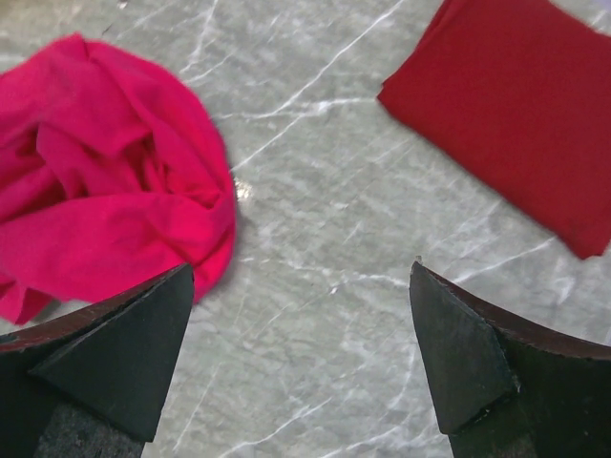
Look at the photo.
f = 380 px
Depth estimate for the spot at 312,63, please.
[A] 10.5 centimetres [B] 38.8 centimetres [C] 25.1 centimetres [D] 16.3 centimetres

B

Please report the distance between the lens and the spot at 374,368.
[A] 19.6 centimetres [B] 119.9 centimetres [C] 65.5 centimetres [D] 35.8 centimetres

D

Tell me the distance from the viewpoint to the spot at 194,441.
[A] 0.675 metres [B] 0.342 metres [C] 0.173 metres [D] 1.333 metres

B

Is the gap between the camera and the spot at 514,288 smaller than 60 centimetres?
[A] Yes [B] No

A

